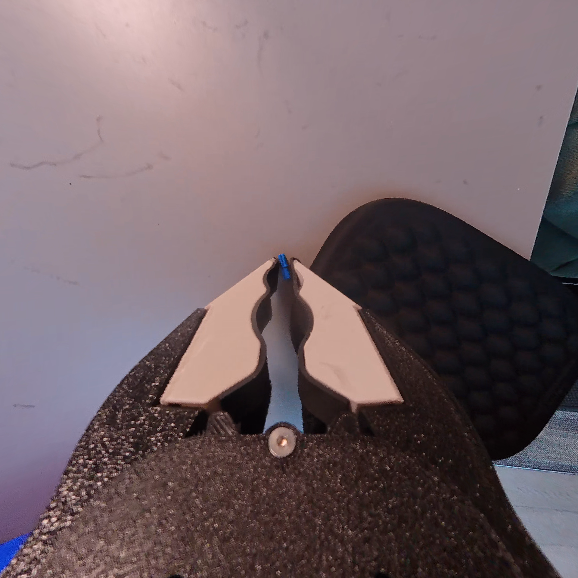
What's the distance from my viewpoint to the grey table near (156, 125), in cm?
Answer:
14.1 centimetres
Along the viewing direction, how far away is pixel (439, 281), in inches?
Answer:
5.4 inches
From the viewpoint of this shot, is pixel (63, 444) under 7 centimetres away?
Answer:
no
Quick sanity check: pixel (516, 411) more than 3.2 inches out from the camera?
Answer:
yes
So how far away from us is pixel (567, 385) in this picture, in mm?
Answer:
150 millimetres
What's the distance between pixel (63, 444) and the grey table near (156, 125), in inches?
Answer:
8.5 inches
